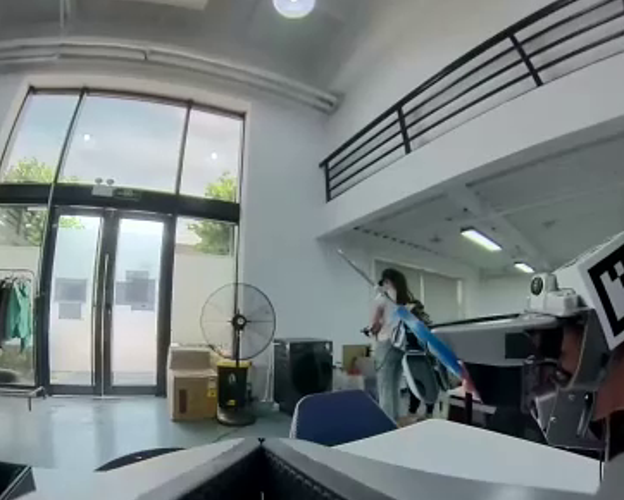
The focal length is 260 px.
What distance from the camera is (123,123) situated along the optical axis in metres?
3.323

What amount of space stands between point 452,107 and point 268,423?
13.068 ft

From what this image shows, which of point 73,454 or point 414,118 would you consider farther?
point 414,118

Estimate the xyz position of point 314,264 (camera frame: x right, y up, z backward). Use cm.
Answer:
(4.5, -23.1, -424.8)

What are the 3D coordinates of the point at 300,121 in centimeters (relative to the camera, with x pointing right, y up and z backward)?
(-14.7, 237.5, -478.2)

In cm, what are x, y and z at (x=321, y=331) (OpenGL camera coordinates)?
(17.7, -129.3, -403.9)

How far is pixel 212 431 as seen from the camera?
77.13 inches

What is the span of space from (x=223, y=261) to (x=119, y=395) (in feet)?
7.923

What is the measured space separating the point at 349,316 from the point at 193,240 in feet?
9.217

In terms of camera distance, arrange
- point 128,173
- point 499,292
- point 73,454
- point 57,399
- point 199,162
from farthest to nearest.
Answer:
point 499,292 > point 199,162 > point 128,173 > point 57,399 > point 73,454

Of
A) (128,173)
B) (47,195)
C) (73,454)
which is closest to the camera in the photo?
(73,454)

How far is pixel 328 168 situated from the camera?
184.74 inches

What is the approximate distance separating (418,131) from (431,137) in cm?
21.6

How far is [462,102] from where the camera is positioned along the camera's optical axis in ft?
8.678

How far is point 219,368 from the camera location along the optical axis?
2692 millimetres

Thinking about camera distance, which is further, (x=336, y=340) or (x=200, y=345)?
(x=336, y=340)

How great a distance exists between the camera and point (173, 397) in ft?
6.965

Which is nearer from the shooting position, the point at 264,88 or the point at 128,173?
the point at 128,173

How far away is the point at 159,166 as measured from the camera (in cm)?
348.6

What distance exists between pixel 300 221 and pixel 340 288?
129.6 cm

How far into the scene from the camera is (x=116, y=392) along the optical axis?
240.0cm

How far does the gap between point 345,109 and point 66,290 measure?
5.135 meters

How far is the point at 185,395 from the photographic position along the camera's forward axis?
2.193 m
